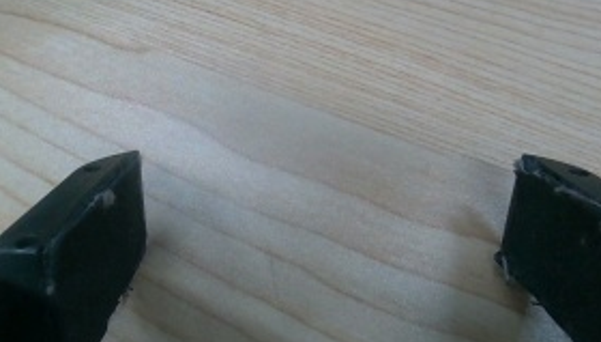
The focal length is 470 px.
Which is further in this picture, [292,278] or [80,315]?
[292,278]

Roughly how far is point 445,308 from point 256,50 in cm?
8.1

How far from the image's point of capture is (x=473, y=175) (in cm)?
11.4

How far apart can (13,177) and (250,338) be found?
0.068 m

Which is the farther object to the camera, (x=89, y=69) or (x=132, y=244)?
(x=89, y=69)

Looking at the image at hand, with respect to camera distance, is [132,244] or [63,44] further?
[63,44]

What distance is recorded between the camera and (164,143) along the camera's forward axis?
0.376 ft

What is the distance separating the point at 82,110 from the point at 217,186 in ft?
0.138

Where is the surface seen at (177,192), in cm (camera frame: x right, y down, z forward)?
(-2.9, 0.5, 10.9)

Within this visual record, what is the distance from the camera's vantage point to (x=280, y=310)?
9.8cm

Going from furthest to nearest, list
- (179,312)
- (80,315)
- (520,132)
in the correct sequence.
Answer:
(520,132)
(179,312)
(80,315)

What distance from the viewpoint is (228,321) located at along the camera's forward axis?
0.096 m

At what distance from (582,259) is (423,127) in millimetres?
55

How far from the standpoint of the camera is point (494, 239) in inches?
4.22

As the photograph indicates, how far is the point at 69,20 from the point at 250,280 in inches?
3.66

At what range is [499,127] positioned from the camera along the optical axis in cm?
12.1

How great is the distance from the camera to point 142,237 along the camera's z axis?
0.100 m

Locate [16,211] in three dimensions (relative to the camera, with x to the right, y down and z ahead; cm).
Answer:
(-6.6, 0.9, 10.5)

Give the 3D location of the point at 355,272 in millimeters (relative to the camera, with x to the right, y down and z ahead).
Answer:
(12, 22, 102)

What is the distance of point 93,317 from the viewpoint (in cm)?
6.9

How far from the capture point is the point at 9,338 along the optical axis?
2.34 inches

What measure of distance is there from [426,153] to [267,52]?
0.051m

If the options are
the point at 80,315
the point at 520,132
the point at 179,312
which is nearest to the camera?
the point at 80,315
